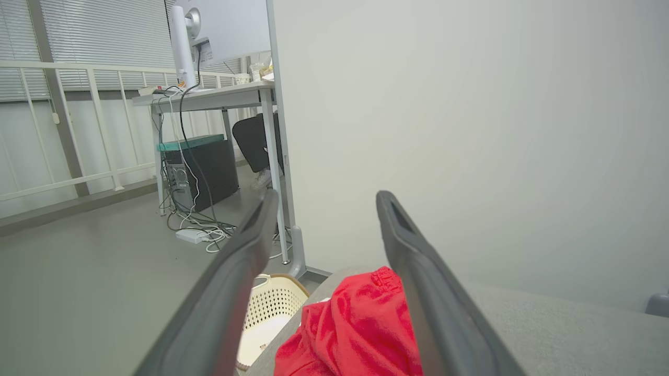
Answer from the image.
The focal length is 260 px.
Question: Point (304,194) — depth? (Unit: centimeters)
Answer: Around 88.5 centimeters

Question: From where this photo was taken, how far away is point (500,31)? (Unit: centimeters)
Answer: Around 52.1 centimeters

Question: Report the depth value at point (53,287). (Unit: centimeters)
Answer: Around 104.8 centimeters

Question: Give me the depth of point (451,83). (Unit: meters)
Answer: Around 0.590 meters

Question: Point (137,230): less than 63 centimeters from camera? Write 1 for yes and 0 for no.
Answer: 0

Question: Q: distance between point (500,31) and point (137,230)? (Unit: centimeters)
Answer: Around 195.6 centimeters

